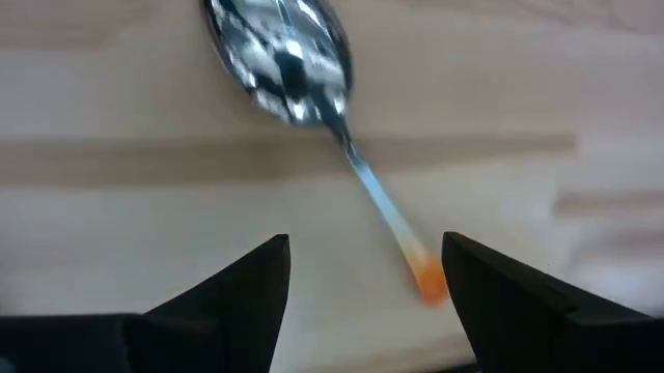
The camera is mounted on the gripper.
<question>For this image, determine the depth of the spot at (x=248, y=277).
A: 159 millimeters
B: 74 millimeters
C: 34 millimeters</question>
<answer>B</answer>
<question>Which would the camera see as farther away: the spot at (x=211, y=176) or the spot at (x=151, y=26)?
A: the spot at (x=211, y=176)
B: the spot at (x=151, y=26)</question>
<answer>A</answer>
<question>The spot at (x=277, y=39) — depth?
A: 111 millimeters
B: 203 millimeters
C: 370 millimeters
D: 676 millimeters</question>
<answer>A</answer>
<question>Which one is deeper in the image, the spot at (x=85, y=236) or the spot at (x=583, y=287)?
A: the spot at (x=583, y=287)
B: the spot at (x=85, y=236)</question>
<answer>A</answer>
